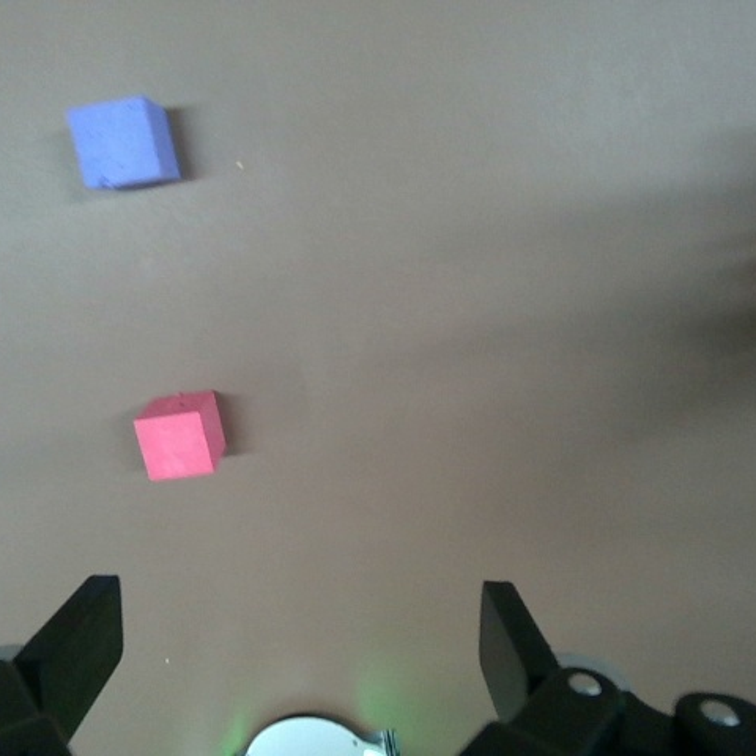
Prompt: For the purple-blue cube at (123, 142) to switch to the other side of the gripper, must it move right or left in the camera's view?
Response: right

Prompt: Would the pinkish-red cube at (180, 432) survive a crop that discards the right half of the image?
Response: yes

